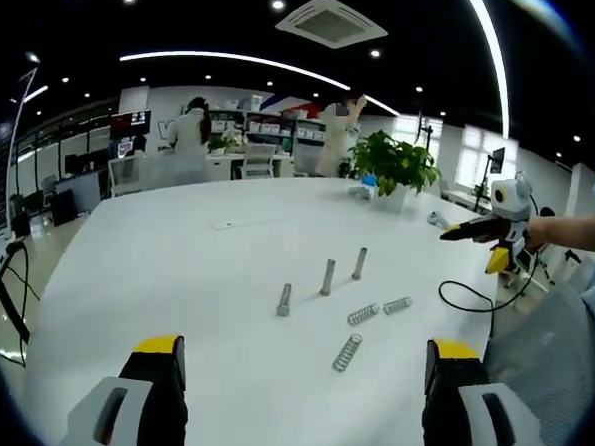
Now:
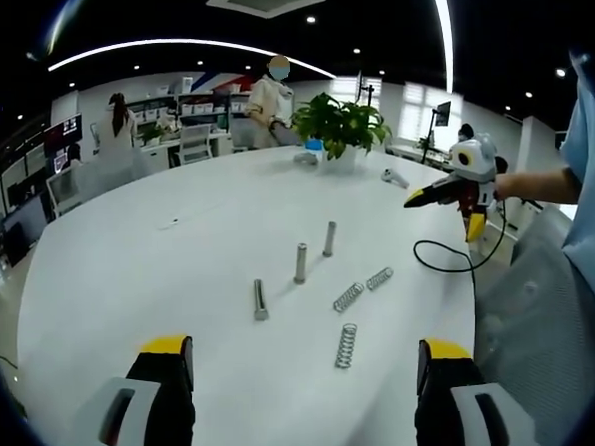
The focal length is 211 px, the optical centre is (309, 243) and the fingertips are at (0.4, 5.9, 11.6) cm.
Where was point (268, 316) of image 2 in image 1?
[289, 315]
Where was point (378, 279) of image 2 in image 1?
[396, 305]
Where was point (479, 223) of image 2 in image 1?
[501, 256]
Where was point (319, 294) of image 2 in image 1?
[338, 307]
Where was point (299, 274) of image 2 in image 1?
[325, 287]
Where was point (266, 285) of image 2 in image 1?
[293, 290]
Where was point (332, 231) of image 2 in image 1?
[363, 256]
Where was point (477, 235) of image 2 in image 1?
[497, 268]
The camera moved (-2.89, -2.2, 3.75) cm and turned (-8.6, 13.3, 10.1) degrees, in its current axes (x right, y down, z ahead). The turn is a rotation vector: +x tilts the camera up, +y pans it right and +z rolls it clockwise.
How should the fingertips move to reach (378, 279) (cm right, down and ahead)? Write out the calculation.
Match in image 1: (396, 305)
Lens distortion: too large to triangulate
Depth ≈ 28.8 cm
Right of the camera ≈ 9.8 cm
Down from the camera ≈ 5.1 cm
Offset = (right, down, depth) − fingertips = (9.8, 5.1, 28.8) − (0.4, 5.9, 11.6) = (9.4, -0.8, 17.2) cm
Would closing now pinch that exact spot? no
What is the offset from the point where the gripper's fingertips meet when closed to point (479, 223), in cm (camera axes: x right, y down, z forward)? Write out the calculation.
Match in image 1: (501, 256)
Lens distortion: too large to triangulate
Depth ≈ 21.6 cm
Right of the camera ≈ 22.9 cm
Down from the camera ≈ -2.7 cm
Offset = (right, down, depth) − fingertips = (22.9, -2.7, 21.6) − (0.4, 5.9, 11.6) = (22.5, -8.6, 10.0) cm
Would closing now pinch that exact spot? no
